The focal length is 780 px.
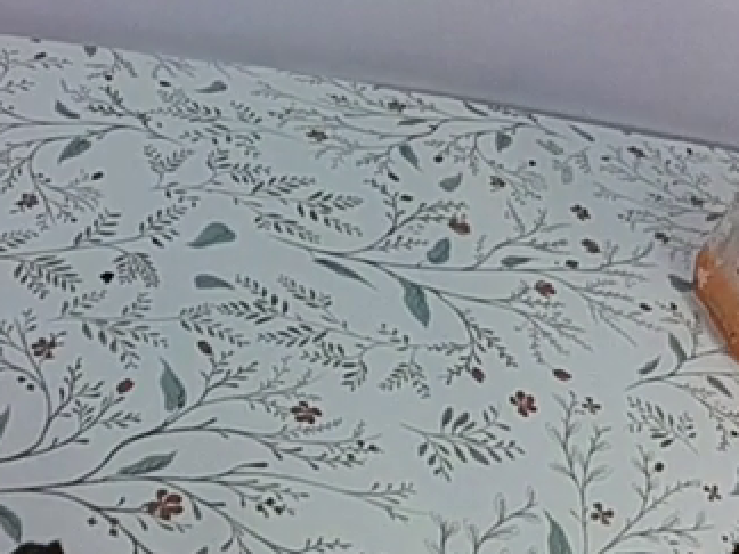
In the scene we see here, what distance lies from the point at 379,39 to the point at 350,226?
216 millimetres

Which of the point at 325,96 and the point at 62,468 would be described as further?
the point at 325,96

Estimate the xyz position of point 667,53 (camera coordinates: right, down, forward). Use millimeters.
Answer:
(289, -213, 694)

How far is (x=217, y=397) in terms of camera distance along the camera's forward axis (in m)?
0.386

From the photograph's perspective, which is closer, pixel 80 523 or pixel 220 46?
pixel 80 523

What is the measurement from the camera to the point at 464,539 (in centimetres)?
36.4

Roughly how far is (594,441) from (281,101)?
34.4 cm

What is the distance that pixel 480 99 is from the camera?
27.61 inches

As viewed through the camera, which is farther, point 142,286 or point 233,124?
point 233,124

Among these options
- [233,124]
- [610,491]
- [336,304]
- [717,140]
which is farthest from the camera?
[717,140]

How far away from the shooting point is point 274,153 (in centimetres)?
54.1

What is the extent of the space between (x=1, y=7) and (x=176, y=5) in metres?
0.148

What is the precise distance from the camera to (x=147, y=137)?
0.515 metres

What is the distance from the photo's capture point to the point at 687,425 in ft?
1.495

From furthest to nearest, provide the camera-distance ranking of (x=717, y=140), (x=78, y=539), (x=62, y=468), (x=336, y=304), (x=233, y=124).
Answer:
(x=717, y=140) → (x=233, y=124) → (x=336, y=304) → (x=62, y=468) → (x=78, y=539)

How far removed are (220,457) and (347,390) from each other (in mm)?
82

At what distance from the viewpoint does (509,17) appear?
2.108 ft

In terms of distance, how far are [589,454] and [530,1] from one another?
1.319ft

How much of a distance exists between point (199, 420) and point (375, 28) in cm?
39.1

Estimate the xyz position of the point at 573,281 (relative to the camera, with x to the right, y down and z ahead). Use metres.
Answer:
(0.142, 0.004, 0.529)

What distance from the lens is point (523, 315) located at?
0.490 metres

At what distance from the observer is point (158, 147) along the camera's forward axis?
1.676ft

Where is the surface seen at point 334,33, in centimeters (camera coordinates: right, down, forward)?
(-3.0, -20.4, 63.0)
